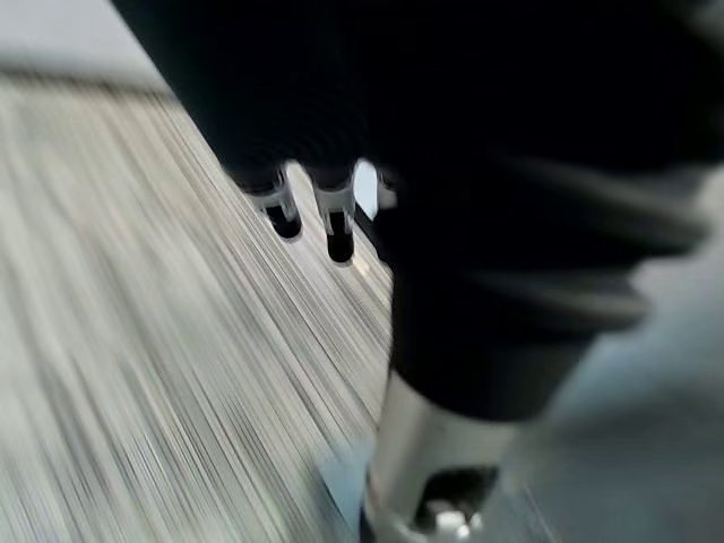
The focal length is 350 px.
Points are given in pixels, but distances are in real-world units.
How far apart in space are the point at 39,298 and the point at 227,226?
0.300m

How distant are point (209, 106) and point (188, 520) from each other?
0.496 meters

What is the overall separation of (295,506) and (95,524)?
0.225 meters

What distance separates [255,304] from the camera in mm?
615

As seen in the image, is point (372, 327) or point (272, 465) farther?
point (372, 327)

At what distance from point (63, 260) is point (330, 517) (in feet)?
1.688

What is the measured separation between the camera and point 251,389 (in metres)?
0.536

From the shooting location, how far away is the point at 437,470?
153 mm

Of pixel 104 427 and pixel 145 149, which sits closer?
pixel 104 427

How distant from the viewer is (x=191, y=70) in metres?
0.057

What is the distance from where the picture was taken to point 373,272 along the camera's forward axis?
84.0 cm

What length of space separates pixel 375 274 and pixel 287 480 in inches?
18.70

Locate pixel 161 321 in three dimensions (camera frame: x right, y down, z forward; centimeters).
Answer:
(-30.4, 4.2, 51.4)

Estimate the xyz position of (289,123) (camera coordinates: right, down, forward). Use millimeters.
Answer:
(-15, -30, 64)

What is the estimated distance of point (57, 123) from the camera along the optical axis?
584 mm

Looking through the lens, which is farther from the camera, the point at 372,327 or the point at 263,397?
the point at 372,327

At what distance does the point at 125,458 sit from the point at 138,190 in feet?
1.413

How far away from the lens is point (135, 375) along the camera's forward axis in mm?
460

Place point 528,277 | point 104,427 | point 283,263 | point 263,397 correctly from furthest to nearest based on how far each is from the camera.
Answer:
point 283,263
point 263,397
point 104,427
point 528,277

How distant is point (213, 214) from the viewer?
667mm

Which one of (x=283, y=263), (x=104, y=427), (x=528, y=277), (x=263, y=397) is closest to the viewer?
(x=528, y=277)

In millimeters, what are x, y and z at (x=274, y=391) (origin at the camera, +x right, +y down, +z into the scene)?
(-151, 155, 554)

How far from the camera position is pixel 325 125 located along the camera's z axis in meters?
0.063
